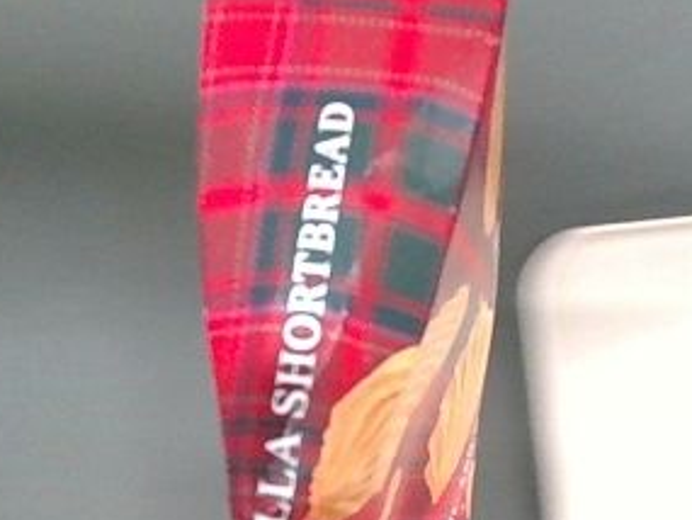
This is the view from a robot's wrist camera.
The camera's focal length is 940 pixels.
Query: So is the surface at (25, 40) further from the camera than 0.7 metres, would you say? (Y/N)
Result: N
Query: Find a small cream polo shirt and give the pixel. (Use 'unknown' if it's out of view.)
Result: unknown
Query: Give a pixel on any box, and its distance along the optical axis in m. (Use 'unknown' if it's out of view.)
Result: (343, 317), 0.115 metres
